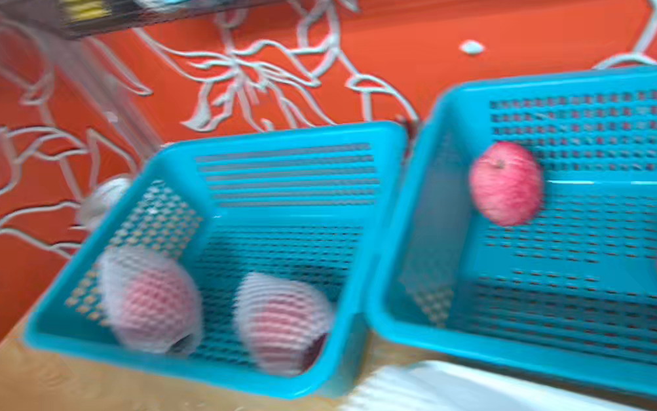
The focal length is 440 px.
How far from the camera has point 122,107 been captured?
31.62 inches

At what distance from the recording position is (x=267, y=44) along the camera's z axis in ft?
1.820

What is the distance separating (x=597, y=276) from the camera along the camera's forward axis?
0.357 metres

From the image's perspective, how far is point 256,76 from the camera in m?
0.605

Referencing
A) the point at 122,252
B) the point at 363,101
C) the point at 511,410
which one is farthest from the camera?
the point at 363,101

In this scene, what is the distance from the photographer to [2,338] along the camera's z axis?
2.350ft

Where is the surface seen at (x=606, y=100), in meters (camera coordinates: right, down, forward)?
(0.251, -0.088, 0.366)

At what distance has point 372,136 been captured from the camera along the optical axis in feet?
1.496

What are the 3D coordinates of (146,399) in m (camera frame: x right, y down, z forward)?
(-0.185, 0.187, 0.492)

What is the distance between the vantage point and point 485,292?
0.394 meters

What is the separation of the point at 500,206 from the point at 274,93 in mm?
347

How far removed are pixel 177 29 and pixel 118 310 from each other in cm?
34.7

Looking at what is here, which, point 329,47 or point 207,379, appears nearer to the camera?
point 207,379

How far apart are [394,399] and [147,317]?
0.959 ft

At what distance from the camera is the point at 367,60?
1.644 ft

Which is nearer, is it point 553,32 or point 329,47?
point 553,32

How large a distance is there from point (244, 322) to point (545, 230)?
297mm

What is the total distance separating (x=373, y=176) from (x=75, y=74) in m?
0.554

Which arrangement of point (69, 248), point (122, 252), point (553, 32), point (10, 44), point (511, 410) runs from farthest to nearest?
point (69, 248), point (10, 44), point (122, 252), point (553, 32), point (511, 410)

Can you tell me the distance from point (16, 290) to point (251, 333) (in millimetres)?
510

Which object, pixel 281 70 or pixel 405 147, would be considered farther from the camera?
pixel 281 70

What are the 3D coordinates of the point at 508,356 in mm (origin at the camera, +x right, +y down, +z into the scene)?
(106, 82, 249)

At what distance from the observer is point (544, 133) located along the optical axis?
0.412 m
